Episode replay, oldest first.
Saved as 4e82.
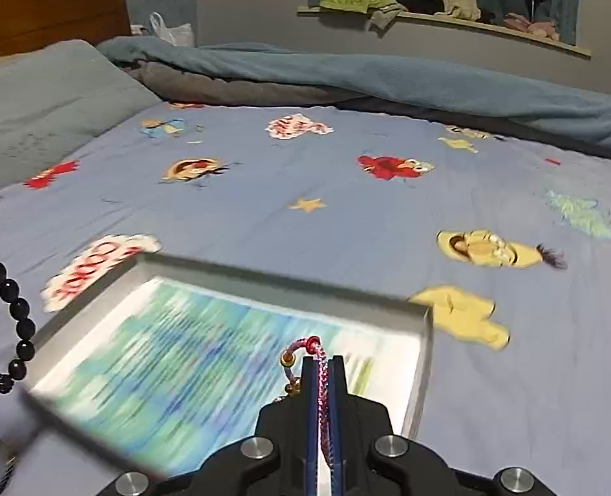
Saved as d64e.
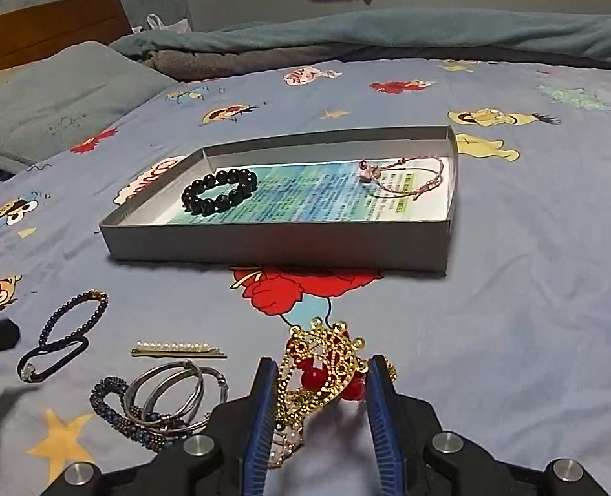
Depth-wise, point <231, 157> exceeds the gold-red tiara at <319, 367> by 33.4 cm.
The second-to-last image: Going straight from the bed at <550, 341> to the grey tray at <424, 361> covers 14.0 cm.
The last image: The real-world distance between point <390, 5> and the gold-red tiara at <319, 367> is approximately 232.7 cm.
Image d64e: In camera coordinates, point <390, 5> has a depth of 191.3 cm.
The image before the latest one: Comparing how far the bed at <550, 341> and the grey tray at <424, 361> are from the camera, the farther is the bed.
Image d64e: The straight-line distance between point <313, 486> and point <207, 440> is 8.1 cm.
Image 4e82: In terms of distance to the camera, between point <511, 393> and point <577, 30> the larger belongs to point <577, 30>.
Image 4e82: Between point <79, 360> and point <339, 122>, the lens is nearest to point <79, 360>.
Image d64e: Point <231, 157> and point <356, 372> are 38.1 cm apart.
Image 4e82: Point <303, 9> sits 193.7 cm from the camera.
